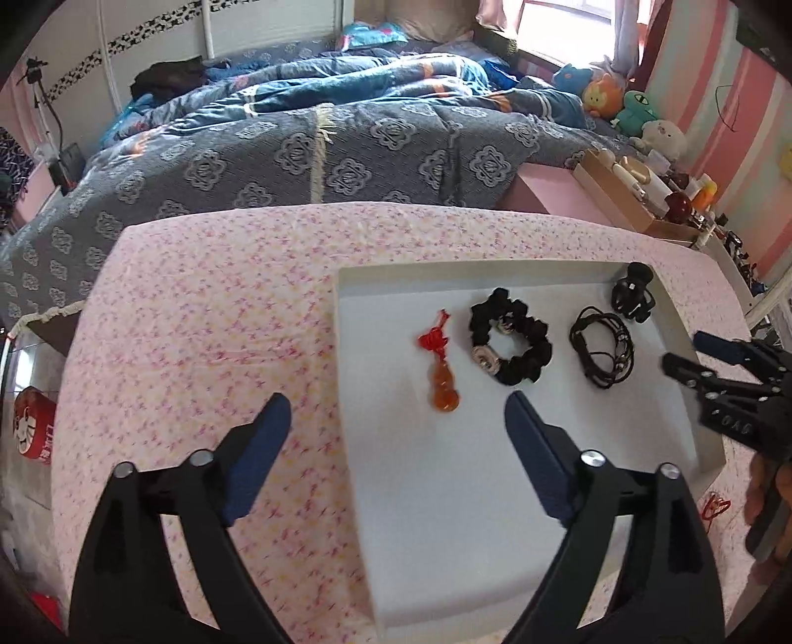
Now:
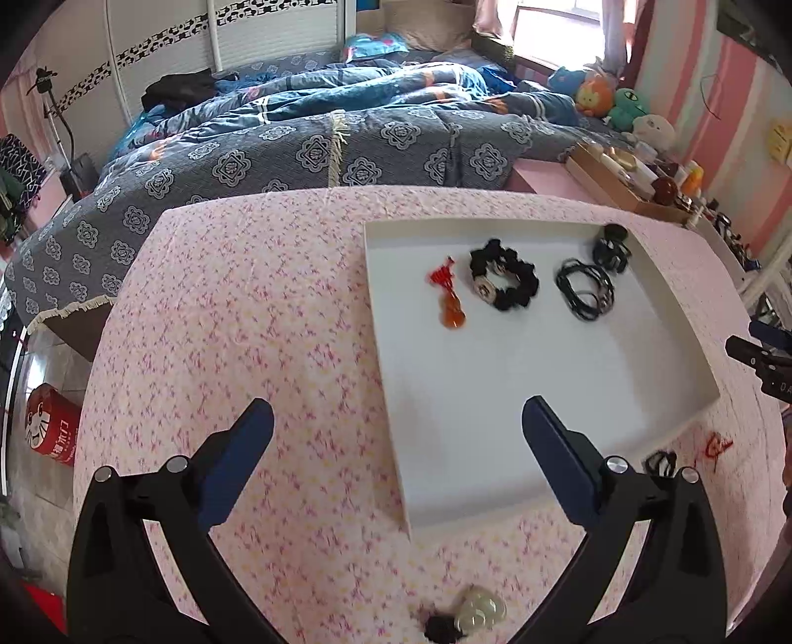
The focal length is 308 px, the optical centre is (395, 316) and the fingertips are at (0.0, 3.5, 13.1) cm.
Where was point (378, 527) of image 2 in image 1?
[353, 622]
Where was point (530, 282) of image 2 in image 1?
[542, 350]
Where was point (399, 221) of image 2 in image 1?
[381, 261]
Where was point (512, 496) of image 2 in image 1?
[492, 596]
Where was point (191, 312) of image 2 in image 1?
[142, 371]
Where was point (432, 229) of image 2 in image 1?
[424, 272]
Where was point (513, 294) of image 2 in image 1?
[520, 364]
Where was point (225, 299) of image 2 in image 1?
[177, 358]
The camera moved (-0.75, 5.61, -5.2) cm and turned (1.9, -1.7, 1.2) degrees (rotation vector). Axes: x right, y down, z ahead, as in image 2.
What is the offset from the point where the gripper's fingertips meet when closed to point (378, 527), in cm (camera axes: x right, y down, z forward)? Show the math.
Match in image 1: (353, 622)
Lens distortion: too large to triangulate
Depth: about 15.6 cm
Right of the camera: about -1.1 cm
Down from the camera: about 13.0 cm
Offset = (right, down, depth) - fingertips = (-1.1, 13.0, 15.6) - (0.0, 3.5, 13.1) = (-1.1, 9.5, 2.5) cm
Between the fingers? no
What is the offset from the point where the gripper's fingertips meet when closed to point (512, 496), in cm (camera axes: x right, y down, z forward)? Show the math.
Match in image 1: (492, 596)
Lens distortion: too large to triangulate
Depth: about 16.8 cm
Right of the camera: about 7.7 cm
Down from the camera: about 12.0 cm
Offset = (right, down, depth) - fingertips = (7.7, 12.0, 16.8) - (0.0, 3.5, 13.1) = (7.7, 8.5, 3.7) cm
Between the fingers? no
